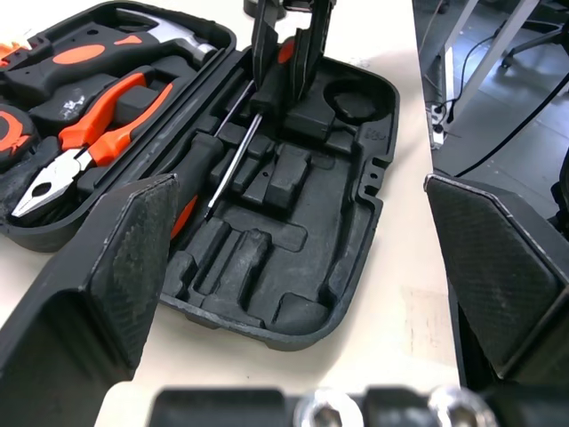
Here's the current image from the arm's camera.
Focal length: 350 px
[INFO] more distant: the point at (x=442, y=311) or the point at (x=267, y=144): point at (x=267, y=144)
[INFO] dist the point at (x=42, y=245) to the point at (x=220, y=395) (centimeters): 19.0
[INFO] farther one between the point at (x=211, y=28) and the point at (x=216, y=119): point at (x=211, y=28)
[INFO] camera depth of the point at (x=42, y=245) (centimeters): 19.1
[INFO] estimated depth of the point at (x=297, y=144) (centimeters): 26.1
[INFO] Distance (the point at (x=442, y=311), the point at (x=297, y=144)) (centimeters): 14.8
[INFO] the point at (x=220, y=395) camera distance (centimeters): 4.9
